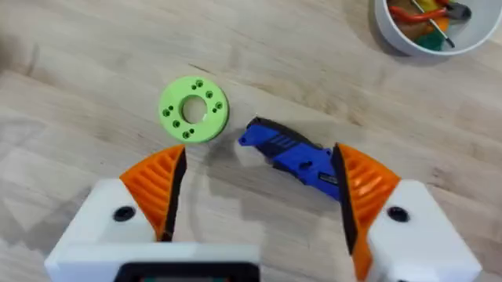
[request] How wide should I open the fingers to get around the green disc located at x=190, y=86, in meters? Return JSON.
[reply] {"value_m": 0.09}
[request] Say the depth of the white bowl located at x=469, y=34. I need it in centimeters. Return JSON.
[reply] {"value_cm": 36}
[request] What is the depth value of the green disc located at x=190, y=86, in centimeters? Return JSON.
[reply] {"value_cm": 37}
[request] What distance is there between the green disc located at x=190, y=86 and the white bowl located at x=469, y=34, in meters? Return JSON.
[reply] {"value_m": 0.36}
